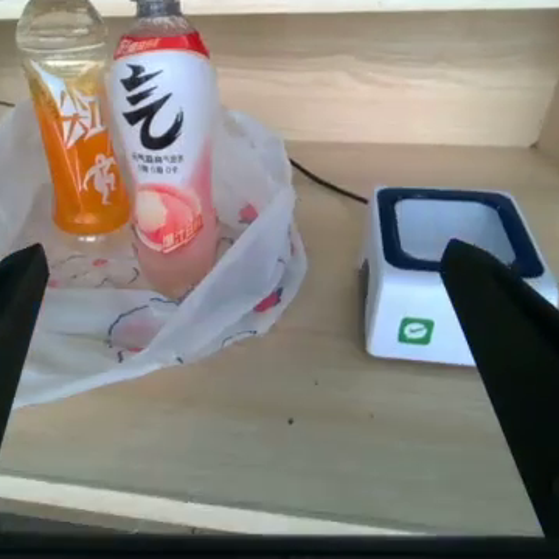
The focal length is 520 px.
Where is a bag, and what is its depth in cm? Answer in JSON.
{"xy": [114, 333], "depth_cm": 35.2}
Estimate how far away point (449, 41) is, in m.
0.586
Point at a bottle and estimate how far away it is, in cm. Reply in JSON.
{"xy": [162, 75], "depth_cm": 30.2}
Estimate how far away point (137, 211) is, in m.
0.372
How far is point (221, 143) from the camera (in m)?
0.496
